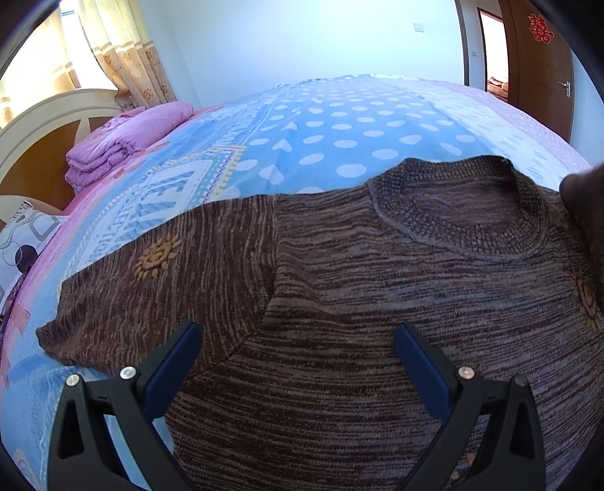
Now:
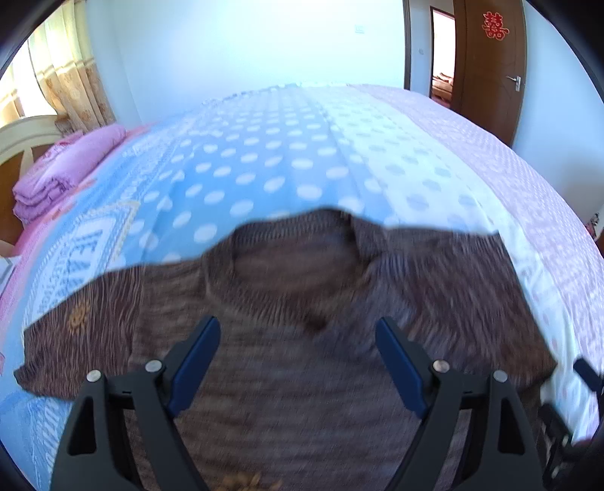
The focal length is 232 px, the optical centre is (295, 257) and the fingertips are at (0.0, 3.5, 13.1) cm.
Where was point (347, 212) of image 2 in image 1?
[507, 161]
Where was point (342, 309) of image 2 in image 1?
[538, 239]
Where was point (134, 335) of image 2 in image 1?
[276, 269]
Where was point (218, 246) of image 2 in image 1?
[385, 176]
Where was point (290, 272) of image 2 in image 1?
[470, 207]
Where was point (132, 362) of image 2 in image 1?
[280, 304]
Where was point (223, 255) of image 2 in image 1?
[392, 187]
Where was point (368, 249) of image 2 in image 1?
[527, 196]
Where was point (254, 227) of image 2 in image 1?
[418, 165]
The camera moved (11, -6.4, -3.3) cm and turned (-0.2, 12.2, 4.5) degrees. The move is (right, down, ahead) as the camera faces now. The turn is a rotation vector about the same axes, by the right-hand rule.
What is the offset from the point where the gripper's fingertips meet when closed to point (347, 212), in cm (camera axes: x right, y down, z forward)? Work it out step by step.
Same point in image 1: (507, 161)
Lens distortion: too large to triangulate
Depth by eye ≈ 20.6 cm
Right of the camera ≈ 4.8 cm
Down from the camera ≈ -4.1 cm
From the fingertips = (right, down, depth) - fingertips = (4.8, -4.1, 20.6) - (0.0, 3.5, 13.1) = (4.8, -7.6, 7.5) cm
Would the fingertips close on that exact spot? no
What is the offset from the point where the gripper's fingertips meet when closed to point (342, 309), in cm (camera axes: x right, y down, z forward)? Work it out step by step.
Same point in image 1: (538, 239)
Lens distortion: too large to triangulate
Depth by eye ≈ 16.6 cm
Right of the camera ≈ 3.5 cm
Down from the camera ≈ 3.9 cm
From the fingertips = (right, down, depth) - fingertips = (3.5, 3.9, 16.6) - (0.0, 3.5, 13.1) = (3.5, 0.4, 3.5) cm
Would the fingertips close on that exact spot? no
